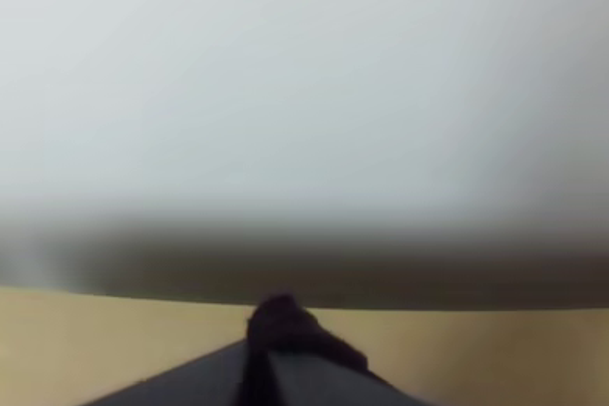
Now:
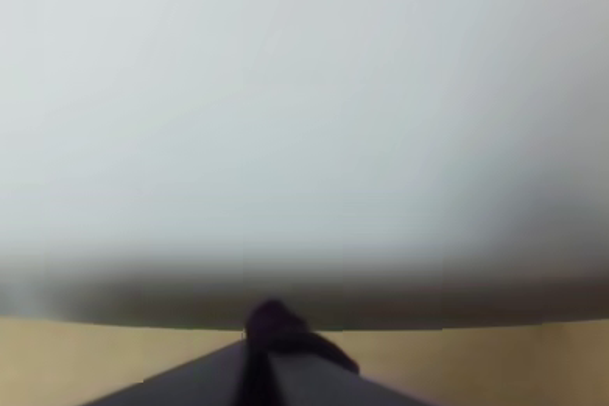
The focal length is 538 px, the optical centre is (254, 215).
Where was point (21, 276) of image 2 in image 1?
[18, 233]
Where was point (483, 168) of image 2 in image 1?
[516, 133]
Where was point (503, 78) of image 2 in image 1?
[543, 36]
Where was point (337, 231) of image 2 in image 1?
[355, 193]
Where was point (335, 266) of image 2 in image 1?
[352, 231]
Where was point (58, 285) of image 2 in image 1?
[61, 242]
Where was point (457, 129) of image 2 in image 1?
[490, 89]
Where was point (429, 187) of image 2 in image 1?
[456, 150]
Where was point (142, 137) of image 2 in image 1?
[144, 88]
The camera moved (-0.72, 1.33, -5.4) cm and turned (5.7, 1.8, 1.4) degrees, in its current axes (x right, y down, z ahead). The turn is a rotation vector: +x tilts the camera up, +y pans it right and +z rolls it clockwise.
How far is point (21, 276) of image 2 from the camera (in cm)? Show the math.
Same point in image 1: (18, 233)
Lens distortion: too large to triangulate
Depth ≈ 76.8 cm
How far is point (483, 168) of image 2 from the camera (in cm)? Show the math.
Same point in image 1: (516, 133)
Lens distortion: too large to triangulate
Depth ≈ 60.3 cm
